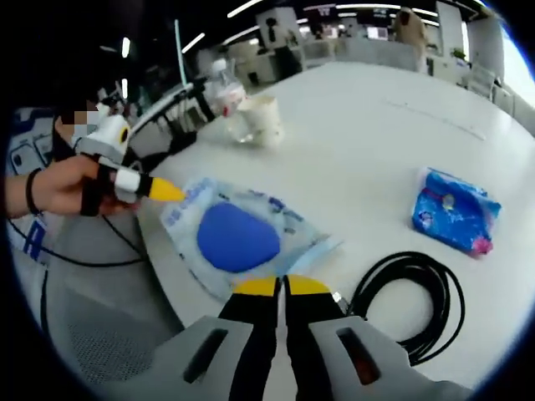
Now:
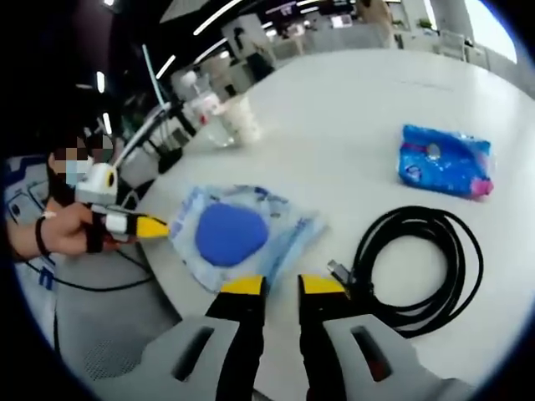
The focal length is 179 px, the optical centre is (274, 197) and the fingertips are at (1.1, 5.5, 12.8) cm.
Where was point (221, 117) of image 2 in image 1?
[246, 114]
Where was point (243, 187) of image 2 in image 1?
[258, 194]
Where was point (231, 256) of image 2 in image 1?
[236, 262]
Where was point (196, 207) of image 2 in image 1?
[201, 200]
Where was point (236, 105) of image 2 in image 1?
[264, 106]
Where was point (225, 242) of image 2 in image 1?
[231, 248]
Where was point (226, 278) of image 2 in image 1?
[230, 283]
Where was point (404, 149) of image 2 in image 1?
[422, 194]
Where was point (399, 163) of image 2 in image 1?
[415, 207]
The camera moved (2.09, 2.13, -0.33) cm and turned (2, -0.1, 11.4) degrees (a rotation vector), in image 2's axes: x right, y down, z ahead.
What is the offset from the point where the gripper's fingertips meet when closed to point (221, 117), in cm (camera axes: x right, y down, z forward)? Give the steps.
Same point in image 1: (246, 114)
Lens distortion: too large to triangulate
Estimated depth ~ 26.9 cm
Right of the camera ~ -8.7 cm
Down from the camera ~ -13.4 cm
Offset = (right, down, depth) - fingertips = (-8.7, -13.4, 26.9) - (1.1, 5.5, 12.8) = (-9.8, -18.9, 14.1) cm
Between the fingers? no
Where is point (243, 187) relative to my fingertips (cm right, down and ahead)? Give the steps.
Same point in image 1: (258, 194)
Lens distortion: small
With the camera's turn undone = (258, 194) rotated by (-2, 0.1, -11.4) degrees = (259, 203)
Shift in x = 259 - 243 = 16 px
Pixels from centre = 259 - 274 = -15 px
Depth = (focal length * move right - pixels from centre * move ahead) / shift = (179 * 2.09 - (-15) * (-0.33)) / 16 = (374.11 - 4.95) / 16 = 369.16 / 16 = 23.1 cm
Right of the camera = (x - centre x) * depth / focal length = (243 - 274) * 23.1 / 179 = -4.0 cm
Down from the camera = (y - centre y) * depth / focal length = (187 - 197) * 23.1 / 179 = -1.3 cm
Offset = (right, down, depth) - fingertips = (-4.0, -1.3, 23.1) - (1.1, 5.5, 12.8) = (-5.1, -6.8, 10.3) cm
Between the fingers? no
